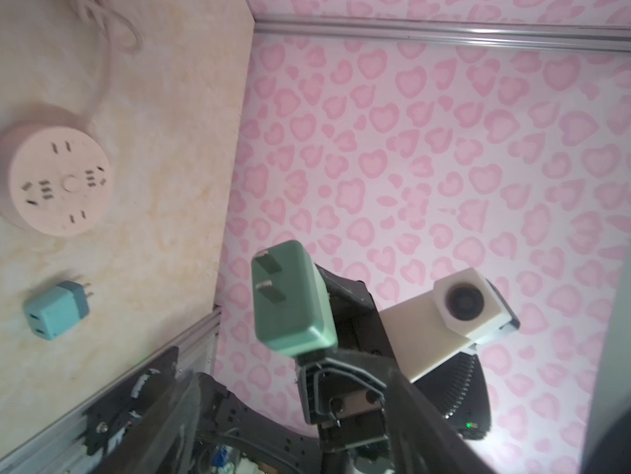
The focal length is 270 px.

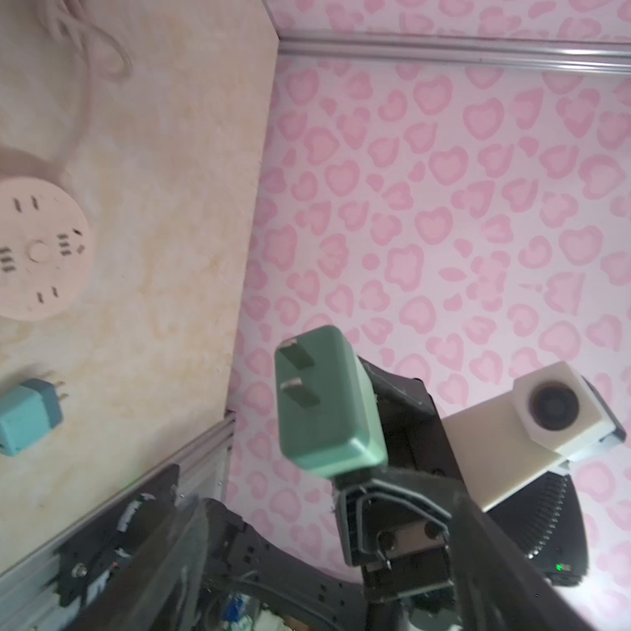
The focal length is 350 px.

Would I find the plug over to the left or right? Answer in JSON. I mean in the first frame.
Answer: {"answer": "left"}
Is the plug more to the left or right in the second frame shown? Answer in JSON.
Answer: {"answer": "left"}
